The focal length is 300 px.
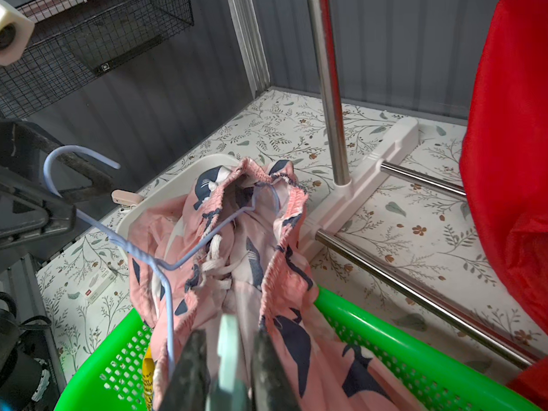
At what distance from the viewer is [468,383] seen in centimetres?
24.3

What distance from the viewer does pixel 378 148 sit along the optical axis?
0.508m

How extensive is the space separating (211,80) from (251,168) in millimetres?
569

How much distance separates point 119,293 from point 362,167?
17.17 inches

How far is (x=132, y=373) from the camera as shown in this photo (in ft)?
1.102

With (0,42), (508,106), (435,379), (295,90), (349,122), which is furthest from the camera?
(295,90)

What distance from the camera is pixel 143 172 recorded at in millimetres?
723

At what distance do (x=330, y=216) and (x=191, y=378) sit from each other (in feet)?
1.281

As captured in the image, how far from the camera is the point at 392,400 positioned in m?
0.247

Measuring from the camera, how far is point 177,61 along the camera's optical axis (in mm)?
687

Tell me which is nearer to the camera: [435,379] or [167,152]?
[435,379]

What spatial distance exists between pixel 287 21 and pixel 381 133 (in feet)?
1.158

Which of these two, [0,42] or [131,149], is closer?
[0,42]

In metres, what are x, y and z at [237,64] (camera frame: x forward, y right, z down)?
(0.820, -0.107, -0.376)

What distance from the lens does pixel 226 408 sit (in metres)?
0.073

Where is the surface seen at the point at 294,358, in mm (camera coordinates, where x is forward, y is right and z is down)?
(213, 11, 94)

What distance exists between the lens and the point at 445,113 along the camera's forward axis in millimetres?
613

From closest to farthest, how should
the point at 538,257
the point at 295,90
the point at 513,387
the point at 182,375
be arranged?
1. the point at 182,375
2. the point at 513,387
3. the point at 538,257
4. the point at 295,90

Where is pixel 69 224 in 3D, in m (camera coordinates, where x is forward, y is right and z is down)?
(0.148, -0.110, 0.009)

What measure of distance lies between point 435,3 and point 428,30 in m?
0.041

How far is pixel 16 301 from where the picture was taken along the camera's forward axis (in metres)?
0.511

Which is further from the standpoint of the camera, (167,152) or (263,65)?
(263,65)

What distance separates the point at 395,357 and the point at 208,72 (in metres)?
0.717
